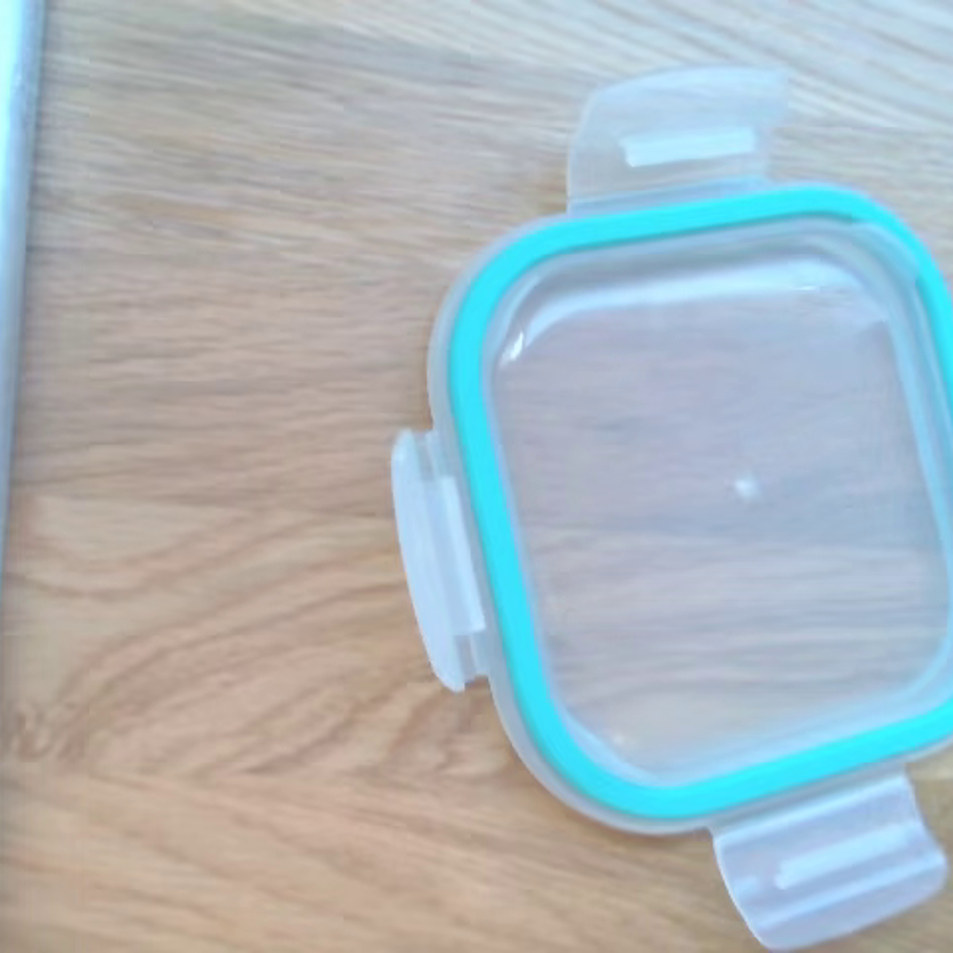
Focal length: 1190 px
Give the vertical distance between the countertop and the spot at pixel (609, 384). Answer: around 0 cm
